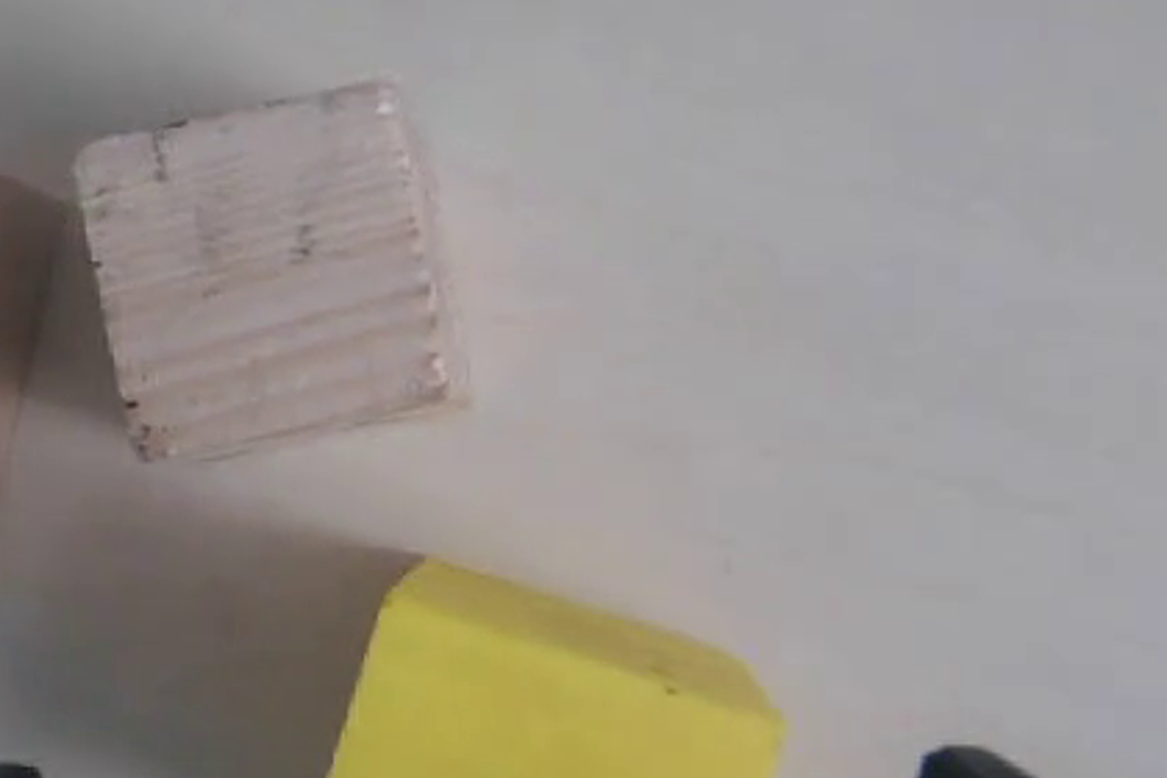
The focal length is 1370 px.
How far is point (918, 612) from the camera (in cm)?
24.7
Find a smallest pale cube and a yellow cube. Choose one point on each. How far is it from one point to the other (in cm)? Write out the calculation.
Smallest pale cube: at (262, 240), depth ~ 20.5 cm
Yellow cube: at (554, 765), depth ~ 19.3 cm
Offset in the image plane ~ 8.8 cm
Depth offset = 20.5 - 19.3 = 1.2 cm
Straight-line distance = sqrt(offset in the image plane**2 + depth offset**2) = sqrt(8.8**2 + 1.2**2) = 8.9 cm
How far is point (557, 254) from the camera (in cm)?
25.0
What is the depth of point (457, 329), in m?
0.24
